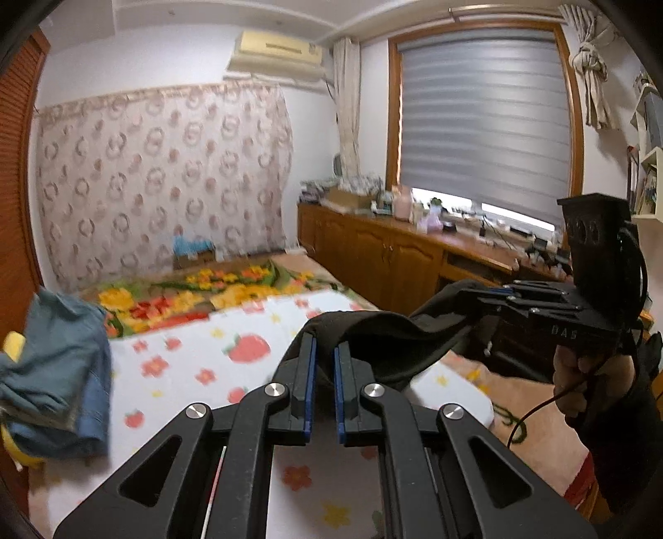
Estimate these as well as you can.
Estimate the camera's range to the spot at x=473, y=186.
1.33 m
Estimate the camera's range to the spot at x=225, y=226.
1.86 m
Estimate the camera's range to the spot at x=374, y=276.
1.63 m
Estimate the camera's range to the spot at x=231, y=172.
1.74 m
